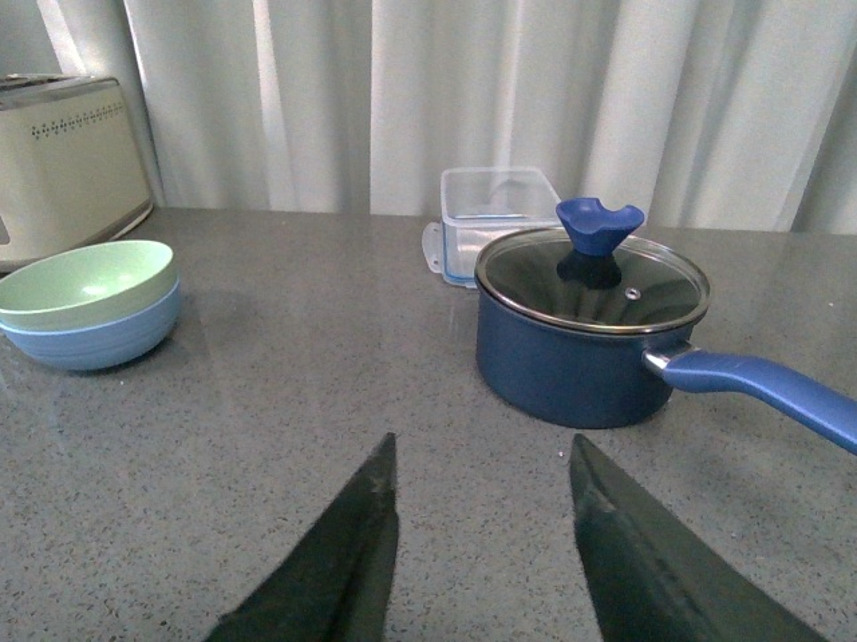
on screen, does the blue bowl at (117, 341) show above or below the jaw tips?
above

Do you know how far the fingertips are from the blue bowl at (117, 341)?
39.3 cm

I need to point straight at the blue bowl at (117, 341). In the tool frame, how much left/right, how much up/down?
24.8 cm left and 14.3 cm down

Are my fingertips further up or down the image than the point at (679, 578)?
up

